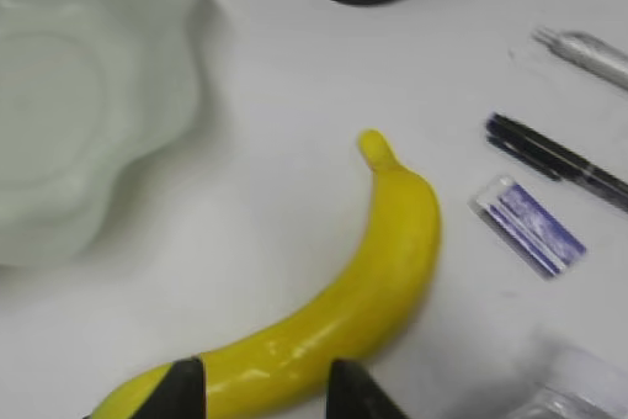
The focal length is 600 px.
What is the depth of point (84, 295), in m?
0.298
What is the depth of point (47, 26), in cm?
33.4
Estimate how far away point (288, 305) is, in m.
0.284
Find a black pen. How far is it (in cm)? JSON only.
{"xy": [516, 139], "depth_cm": 28.1}
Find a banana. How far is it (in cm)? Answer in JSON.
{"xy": [267, 371], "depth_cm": 24.9}
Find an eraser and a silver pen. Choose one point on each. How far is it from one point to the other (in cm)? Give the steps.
Eraser: pixel (505, 205), depth ~ 27.2 cm
Silver pen: pixel (579, 48), depth ~ 28.9 cm
Difference in the image plane ~ 8.6 cm
Depth difference = 28.9 - 27.2 = 1.7 cm
Distance = sqrt(difference in the image plane**2 + depth difference**2) = sqrt(8.6**2 + 1.7**2) = 8.8 cm
